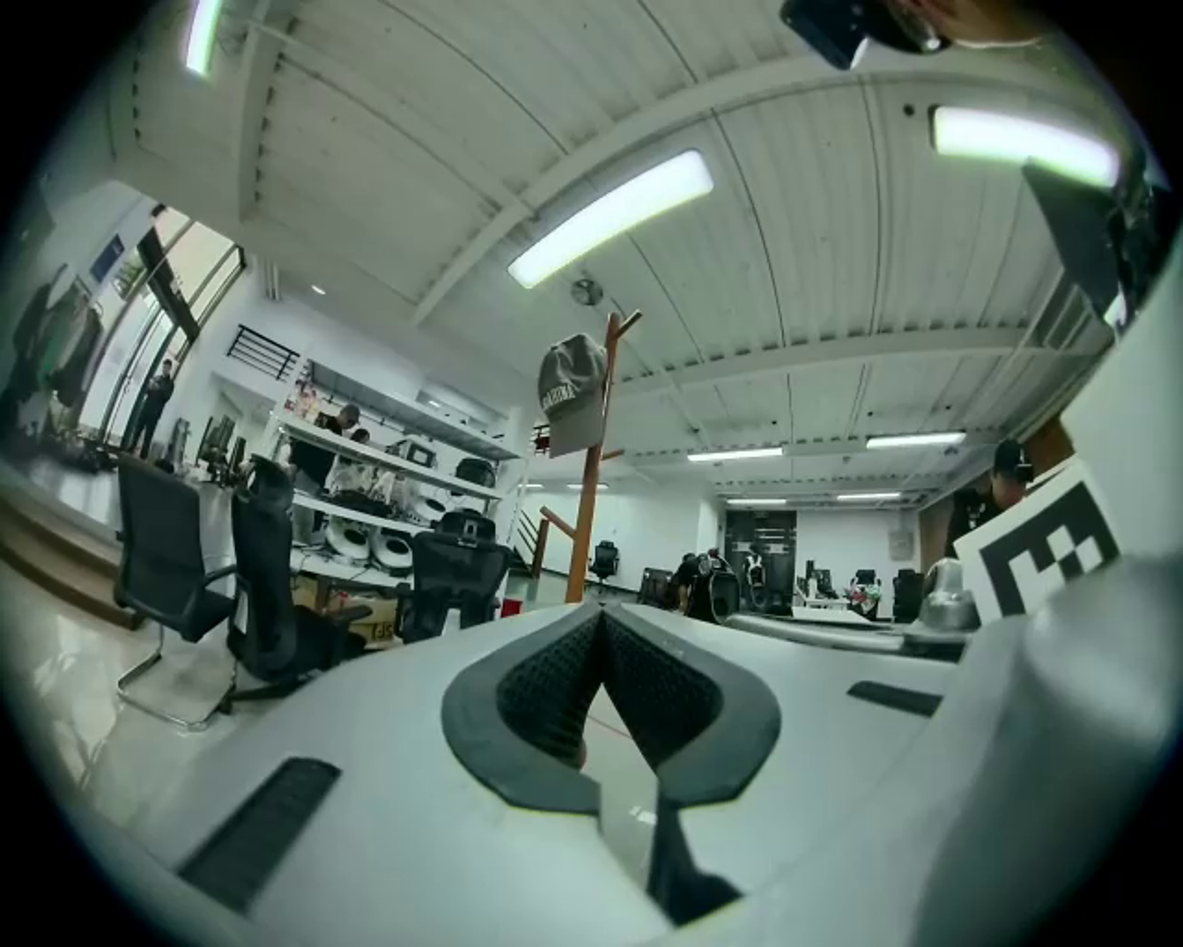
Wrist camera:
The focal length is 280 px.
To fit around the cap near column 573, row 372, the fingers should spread 11.2 cm.
